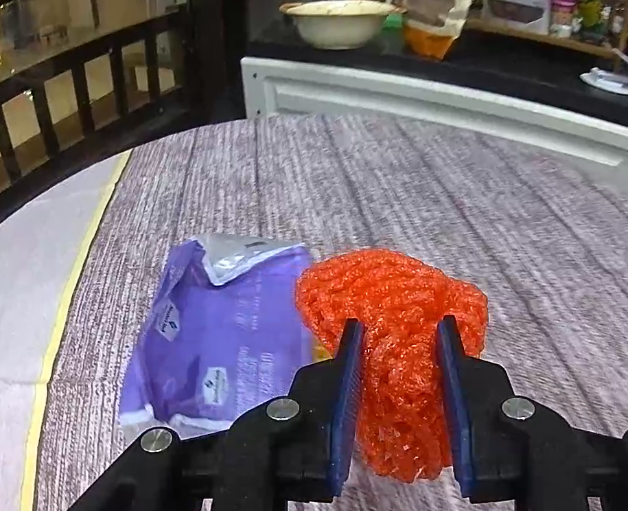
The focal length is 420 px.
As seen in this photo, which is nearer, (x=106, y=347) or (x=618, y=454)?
(x=618, y=454)

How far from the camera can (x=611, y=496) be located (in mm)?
54

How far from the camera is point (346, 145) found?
43.4 cm

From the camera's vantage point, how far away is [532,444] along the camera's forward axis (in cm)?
6.2

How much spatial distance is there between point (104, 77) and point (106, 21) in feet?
0.558

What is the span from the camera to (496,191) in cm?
35.3

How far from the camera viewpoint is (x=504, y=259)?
28.5 cm

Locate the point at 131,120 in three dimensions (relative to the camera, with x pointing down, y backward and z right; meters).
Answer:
(-0.405, -1.206, -0.598)

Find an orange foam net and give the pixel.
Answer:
(393,312)

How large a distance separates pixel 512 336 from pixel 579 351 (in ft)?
0.147

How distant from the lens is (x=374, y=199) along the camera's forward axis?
1.169ft

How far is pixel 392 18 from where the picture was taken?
68.6 centimetres

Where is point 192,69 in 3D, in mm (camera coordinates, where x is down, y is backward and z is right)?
(-603, -1283, -433)

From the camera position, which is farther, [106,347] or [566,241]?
[566,241]

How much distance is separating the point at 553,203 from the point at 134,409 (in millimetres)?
355

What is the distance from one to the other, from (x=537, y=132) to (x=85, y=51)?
3.827 feet

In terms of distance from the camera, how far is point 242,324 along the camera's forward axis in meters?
0.226

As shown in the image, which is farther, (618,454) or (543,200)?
(543,200)
